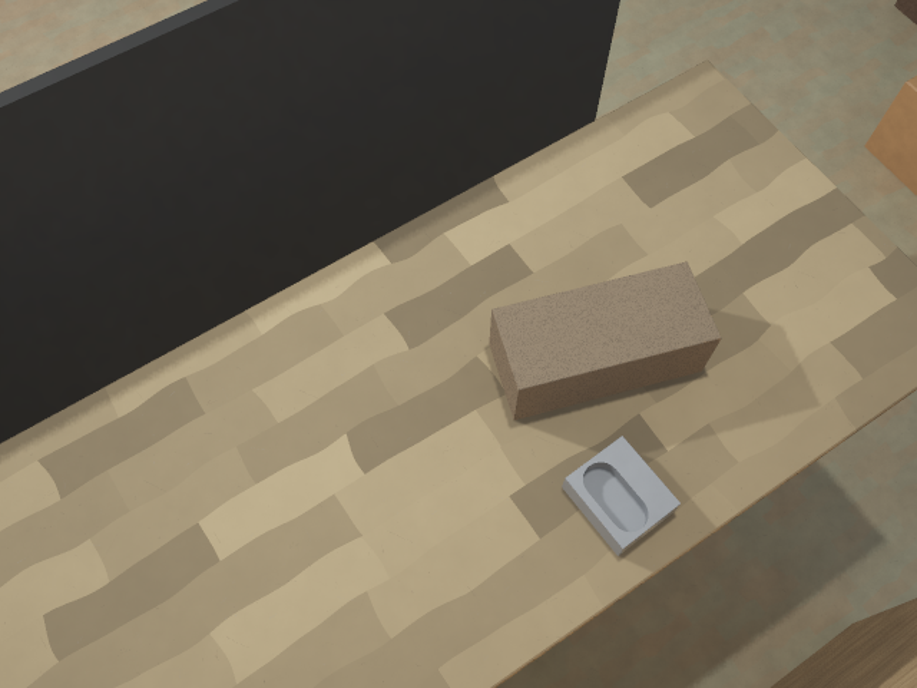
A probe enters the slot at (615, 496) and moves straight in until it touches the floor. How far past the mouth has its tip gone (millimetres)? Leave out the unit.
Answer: 19
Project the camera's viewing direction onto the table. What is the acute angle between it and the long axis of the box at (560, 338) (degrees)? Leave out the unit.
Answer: 74
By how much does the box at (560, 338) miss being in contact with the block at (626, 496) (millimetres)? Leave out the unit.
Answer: 64
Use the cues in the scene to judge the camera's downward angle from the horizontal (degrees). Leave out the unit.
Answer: 64
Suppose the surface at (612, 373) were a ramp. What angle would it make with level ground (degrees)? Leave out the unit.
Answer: 89
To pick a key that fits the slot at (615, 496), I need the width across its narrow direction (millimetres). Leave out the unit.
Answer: 43
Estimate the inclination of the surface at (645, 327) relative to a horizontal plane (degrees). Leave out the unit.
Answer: 0
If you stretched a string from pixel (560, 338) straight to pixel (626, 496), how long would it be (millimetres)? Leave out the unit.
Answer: 196
